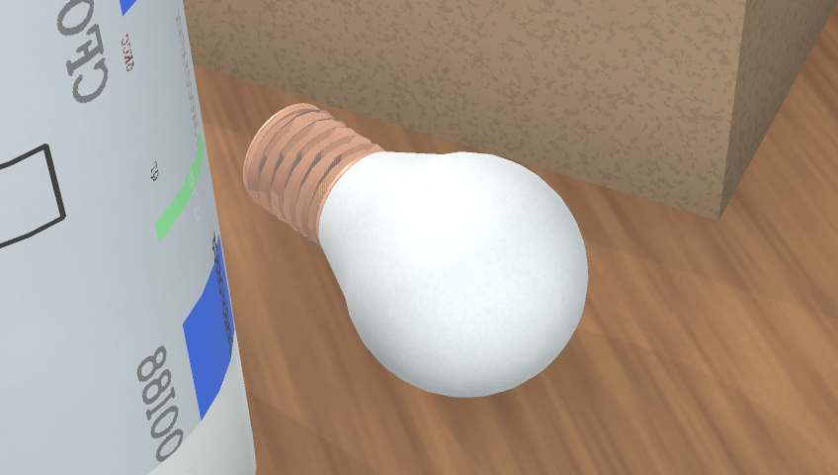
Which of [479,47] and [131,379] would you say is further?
[479,47]

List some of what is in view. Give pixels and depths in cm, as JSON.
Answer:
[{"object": "bulb", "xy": [429, 250], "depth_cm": 30.7}]

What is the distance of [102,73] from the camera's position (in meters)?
0.225

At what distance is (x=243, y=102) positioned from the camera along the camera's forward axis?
41.4 cm

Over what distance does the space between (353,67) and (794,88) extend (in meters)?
0.112

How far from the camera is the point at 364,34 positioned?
391 mm

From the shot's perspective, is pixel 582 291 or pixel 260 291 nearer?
pixel 582 291

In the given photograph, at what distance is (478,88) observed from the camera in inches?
15.14

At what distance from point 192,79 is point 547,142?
143mm

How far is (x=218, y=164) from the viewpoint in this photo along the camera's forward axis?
0.397 metres

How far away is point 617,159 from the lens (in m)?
0.378

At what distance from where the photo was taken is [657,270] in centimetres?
36.4

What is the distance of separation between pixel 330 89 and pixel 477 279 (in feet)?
0.386

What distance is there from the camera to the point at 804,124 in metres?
0.400

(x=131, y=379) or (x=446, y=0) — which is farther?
(x=446, y=0)

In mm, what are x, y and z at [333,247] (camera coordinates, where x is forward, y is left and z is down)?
(331, 18, 2)

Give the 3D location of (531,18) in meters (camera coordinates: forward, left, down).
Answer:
(0.363, -0.025, -0.049)

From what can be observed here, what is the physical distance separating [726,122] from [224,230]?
0.118 metres
